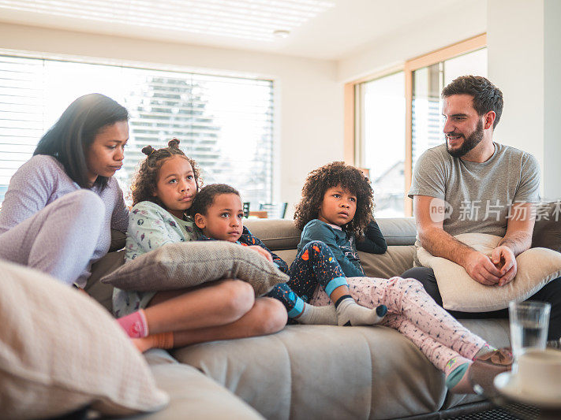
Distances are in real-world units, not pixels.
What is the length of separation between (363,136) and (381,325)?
4918 millimetres

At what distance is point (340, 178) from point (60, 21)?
4.05 meters

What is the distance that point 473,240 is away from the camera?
1950 millimetres

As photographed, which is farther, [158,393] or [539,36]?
[539,36]

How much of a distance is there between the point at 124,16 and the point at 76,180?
3.65 metres

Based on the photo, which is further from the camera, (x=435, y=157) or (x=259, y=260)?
(x=435, y=157)

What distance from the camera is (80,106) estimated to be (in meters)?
1.65

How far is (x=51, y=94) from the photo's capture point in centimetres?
533

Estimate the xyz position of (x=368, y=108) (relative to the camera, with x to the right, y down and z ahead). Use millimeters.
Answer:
(1073, -1246, 6218)

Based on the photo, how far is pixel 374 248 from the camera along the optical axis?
7.36ft

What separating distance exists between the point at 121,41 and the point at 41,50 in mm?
791

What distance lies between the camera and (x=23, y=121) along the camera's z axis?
5235 millimetres

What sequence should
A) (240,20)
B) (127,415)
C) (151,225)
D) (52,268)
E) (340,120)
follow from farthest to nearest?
(340,120) → (240,20) → (151,225) → (52,268) → (127,415)

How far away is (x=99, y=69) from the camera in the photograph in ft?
17.9

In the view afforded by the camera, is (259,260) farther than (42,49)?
No

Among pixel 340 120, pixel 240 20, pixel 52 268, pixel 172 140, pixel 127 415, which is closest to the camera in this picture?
pixel 127 415

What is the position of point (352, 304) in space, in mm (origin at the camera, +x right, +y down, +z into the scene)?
(230, 303, 1627)

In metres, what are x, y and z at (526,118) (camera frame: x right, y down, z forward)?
(1.78, -0.66, 3.66)

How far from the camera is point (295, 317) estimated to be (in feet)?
5.40

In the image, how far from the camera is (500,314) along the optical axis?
5.83ft

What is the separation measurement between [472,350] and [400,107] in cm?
460

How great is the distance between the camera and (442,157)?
2108 millimetres

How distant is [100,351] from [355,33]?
5.16 meters
